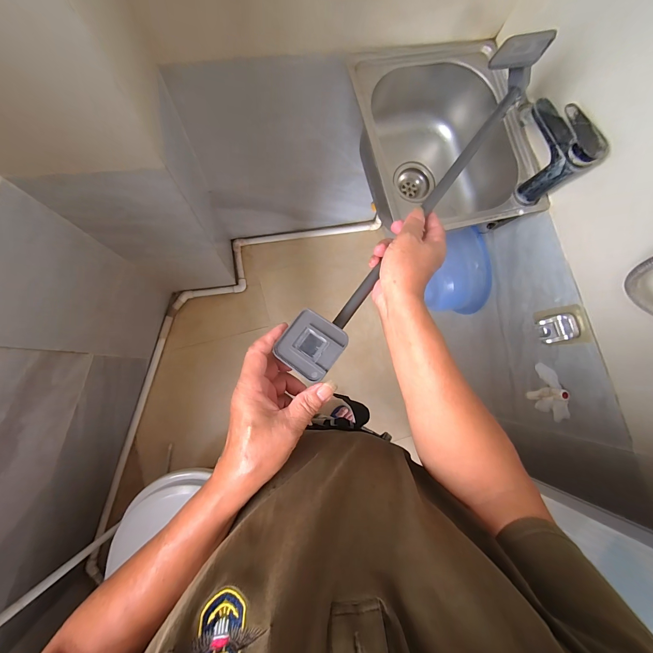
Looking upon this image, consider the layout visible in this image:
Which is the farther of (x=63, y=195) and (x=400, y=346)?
(x=63, y=195)

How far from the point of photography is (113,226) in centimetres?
72.3

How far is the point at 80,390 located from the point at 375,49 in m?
1.101

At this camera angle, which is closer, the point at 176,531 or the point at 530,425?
the point at 176,531

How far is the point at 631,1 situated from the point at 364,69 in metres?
0.400

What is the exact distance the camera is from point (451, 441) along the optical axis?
312 millimetres

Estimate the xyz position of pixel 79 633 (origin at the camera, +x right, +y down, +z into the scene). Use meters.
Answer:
(-0.197, 0.245, 0.250)

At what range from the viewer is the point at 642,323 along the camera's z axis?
0.516 meters

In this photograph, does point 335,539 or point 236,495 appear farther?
point 236,495

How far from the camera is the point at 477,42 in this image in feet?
2.054

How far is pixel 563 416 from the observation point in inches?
27.79

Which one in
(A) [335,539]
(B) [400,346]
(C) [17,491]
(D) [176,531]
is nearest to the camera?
(A) [335,539]

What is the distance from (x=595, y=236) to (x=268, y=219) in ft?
3.291

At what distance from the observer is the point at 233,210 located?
1102mm

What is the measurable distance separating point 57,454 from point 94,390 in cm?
18.0

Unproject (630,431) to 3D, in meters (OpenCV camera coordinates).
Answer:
(0.570, 0.197, 0.587)

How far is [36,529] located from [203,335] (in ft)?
2.459

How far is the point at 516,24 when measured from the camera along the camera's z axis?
0.606 metres

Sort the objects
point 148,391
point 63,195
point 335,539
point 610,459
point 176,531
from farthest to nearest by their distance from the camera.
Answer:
point 148,391 → point 610,459 → point 63,195 → point 176,531 → point 335,539

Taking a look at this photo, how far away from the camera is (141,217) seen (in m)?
0.701

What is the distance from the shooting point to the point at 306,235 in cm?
142.2

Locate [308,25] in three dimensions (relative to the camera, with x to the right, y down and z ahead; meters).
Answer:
(-0.034, -0.566, 0.587)

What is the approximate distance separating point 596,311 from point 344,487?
61.4cm
